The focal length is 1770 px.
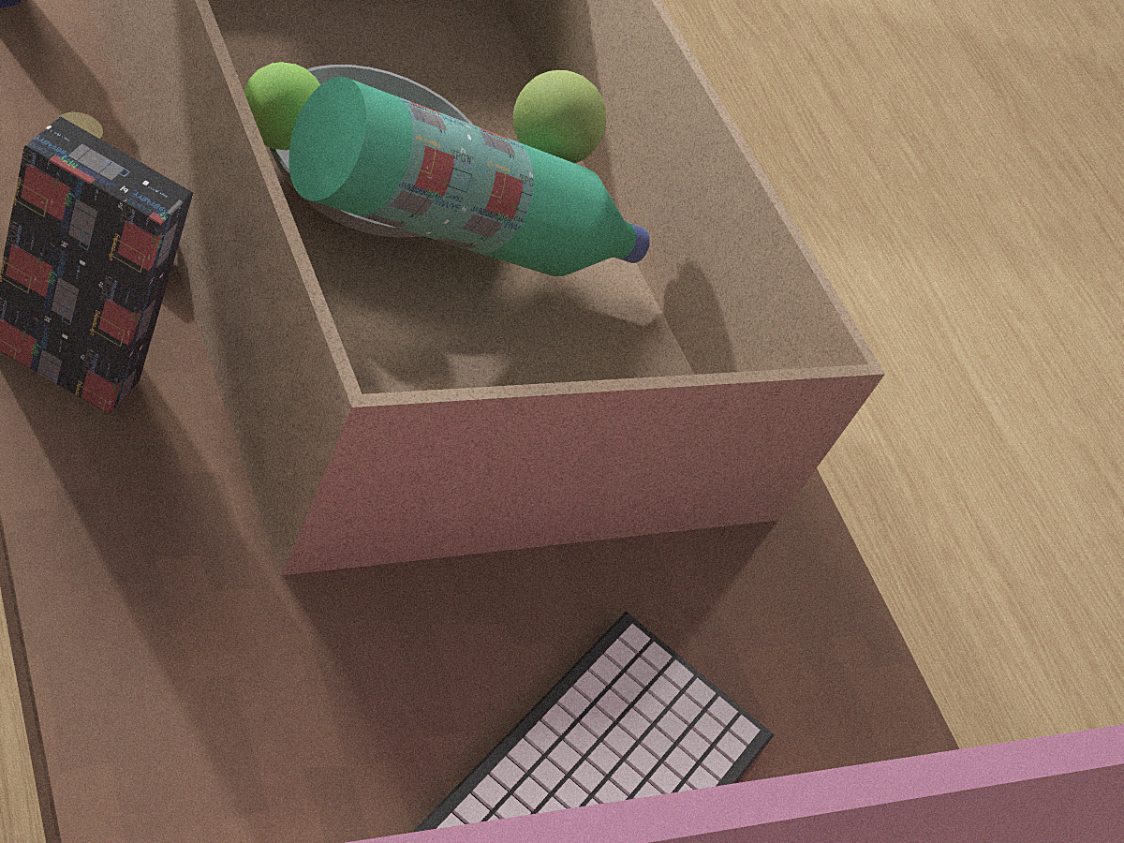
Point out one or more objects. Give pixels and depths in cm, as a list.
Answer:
- bottle [454,182]: 124.5 cm

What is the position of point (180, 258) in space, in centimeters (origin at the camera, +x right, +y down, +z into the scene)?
(-27.7, -11.9, 128.4)

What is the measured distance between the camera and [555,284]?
4.673ft

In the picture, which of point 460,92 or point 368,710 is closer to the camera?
point 368,710

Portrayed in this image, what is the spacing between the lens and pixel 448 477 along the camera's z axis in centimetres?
112.6

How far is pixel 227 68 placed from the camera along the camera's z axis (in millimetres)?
1186

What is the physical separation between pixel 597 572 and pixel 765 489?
147mm

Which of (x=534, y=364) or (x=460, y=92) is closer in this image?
(x=534, y=364)

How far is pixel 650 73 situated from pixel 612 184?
10.7cm

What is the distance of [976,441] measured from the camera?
2602 millimetres

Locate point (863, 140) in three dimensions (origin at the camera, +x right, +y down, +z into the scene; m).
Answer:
(0.514, -0.481, 3.023)

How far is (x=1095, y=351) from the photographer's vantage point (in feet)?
9.388

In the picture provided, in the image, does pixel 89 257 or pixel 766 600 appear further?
pixel 766 600

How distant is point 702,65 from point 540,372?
1756 millimetres

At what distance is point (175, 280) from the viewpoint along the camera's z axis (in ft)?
4.203

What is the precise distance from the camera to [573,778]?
1.105m

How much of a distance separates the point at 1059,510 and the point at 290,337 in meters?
1.722

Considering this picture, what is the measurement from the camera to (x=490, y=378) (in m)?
1.327
